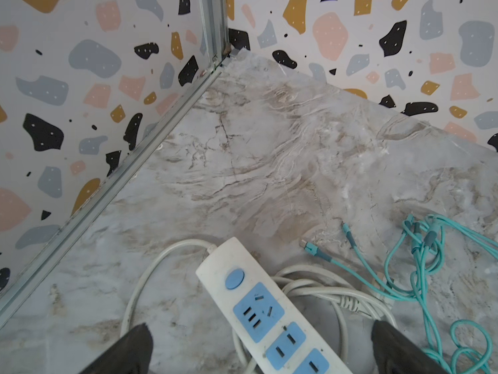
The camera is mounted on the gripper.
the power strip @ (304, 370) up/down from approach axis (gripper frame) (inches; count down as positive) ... 3.6
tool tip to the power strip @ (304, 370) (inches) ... 4.1
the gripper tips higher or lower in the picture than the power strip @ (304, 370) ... higher
